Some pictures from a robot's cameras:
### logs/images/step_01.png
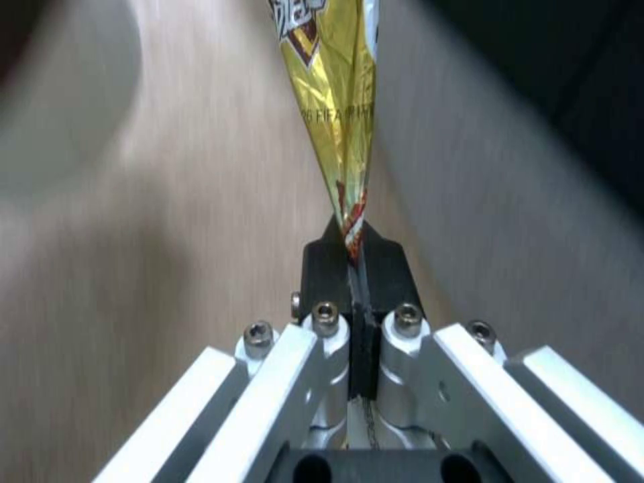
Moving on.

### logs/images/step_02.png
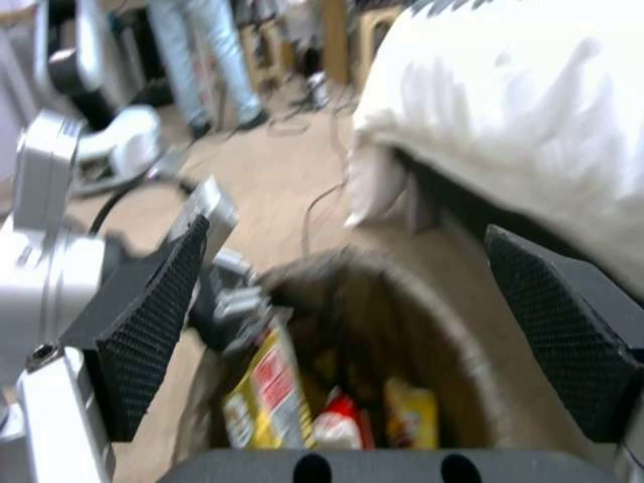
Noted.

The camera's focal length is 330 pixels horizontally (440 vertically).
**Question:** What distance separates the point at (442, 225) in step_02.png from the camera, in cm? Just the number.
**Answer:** 106.3

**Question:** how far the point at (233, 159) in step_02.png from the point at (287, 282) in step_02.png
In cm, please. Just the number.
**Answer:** 156.6

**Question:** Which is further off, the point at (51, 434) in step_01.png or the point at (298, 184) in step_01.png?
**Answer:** point at (298, 184) in step_01.png

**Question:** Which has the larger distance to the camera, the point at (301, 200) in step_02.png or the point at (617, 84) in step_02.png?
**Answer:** point at (301, 200) in step_02.png

